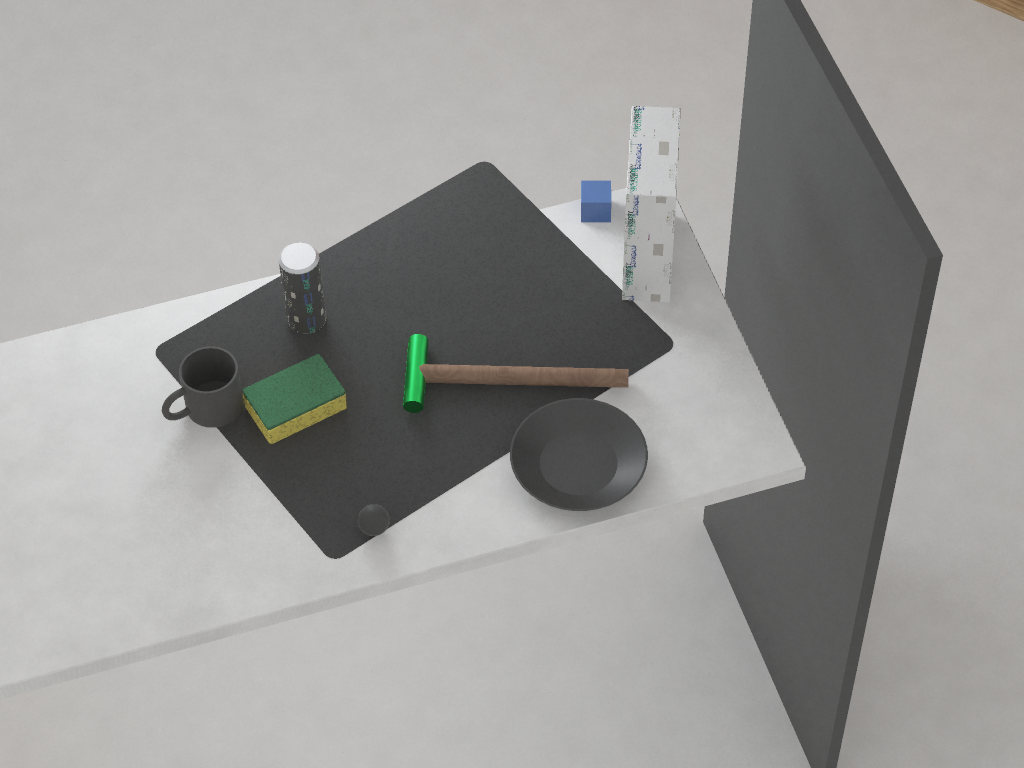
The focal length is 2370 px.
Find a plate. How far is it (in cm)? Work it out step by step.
Pixel: (578, 454)
Endpoints: (510, 454), (647, 454)
Size in the image = 647 - 510 = 137 px
Physical size ≈ 17.5 cm
Depth = focal length * physical size / size in the image = 2370 * 17.5 / 137 = 302.7 cm
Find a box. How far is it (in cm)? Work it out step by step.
Pixel: (650, 203)
Endpoints: (646, 300), (655, 107)
Size in the image = sqrt((655 - 646)^2 + (300 - 107)^2) = 193 px
Physical size ≈ 26.1 cm
Depth = focal length * physical size / size in the image = 2370 * 26.1 / 193 = 320.5 cm
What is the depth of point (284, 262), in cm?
307.0
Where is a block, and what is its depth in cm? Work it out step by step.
Pixel: (595, 200)
Endpoints: (595, 180), (595, 221)
Size in the image = 221 - 180 = 41 px
Physical size ≈ 5.6 cm
Depth = focal length * physical size / size in the image = 2370 * 5.6 / 41 = 323.7 cm
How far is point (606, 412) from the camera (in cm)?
306.2
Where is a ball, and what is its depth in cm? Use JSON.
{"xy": [373, 520], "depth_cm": 294.5}
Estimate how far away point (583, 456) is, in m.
3.039
